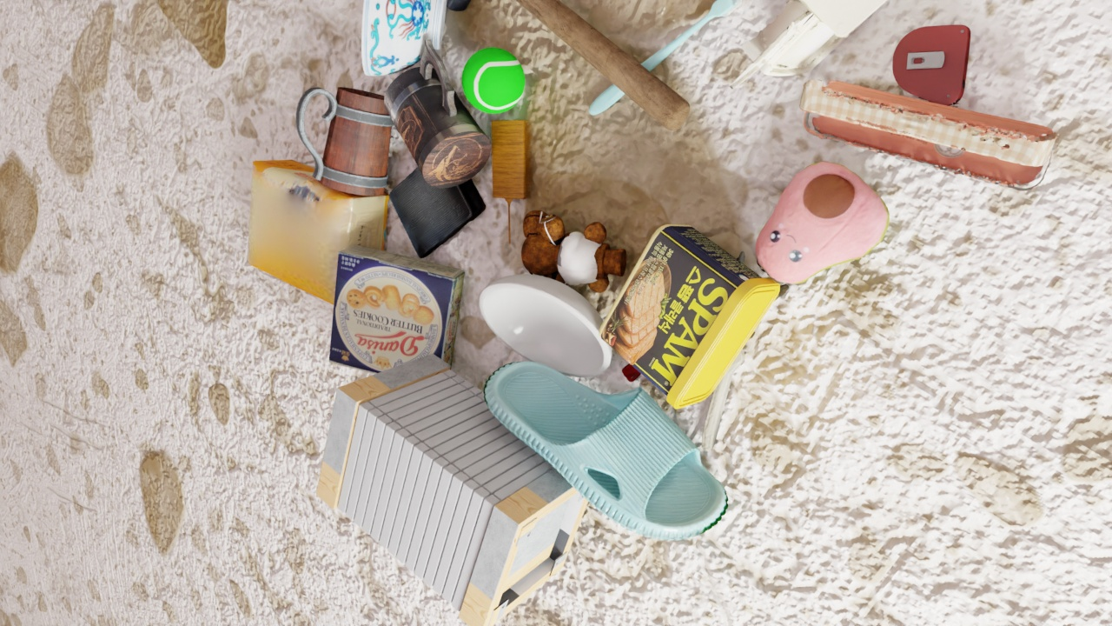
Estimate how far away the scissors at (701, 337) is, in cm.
76.7
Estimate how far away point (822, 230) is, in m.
0.64
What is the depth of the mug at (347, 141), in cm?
93.4
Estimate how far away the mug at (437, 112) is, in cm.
84.7
